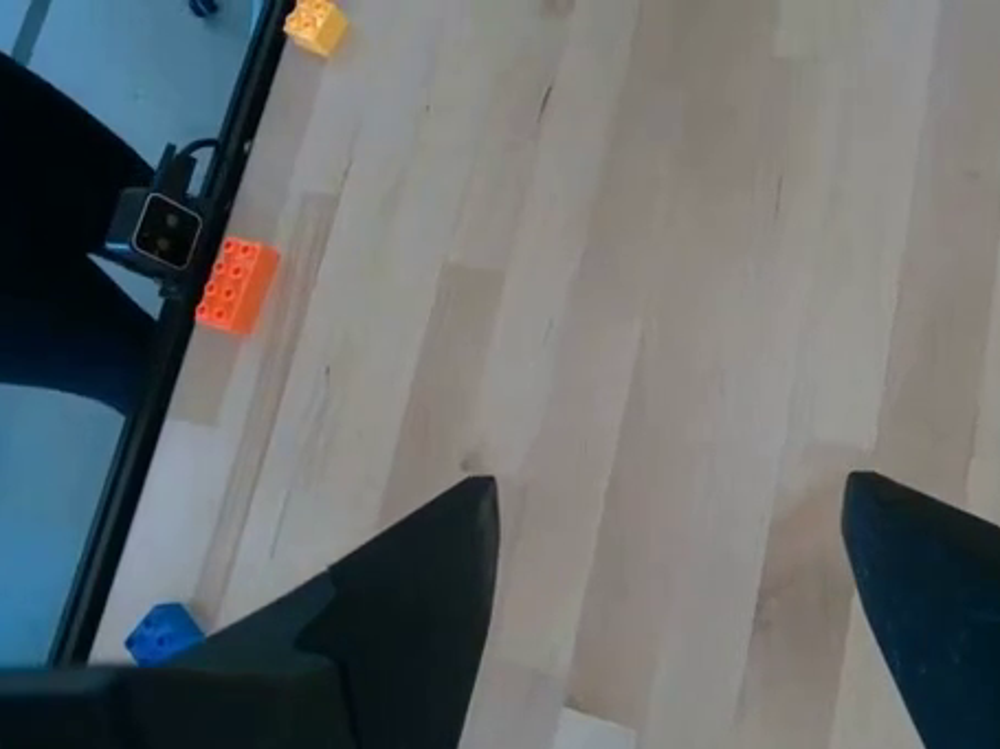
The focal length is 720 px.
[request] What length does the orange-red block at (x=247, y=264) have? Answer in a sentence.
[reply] It measures roughly 63 millimetres.
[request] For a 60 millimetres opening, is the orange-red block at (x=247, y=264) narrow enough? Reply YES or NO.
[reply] YES
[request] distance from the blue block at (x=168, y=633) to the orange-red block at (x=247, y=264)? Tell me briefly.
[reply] Close to 245 millimetres.
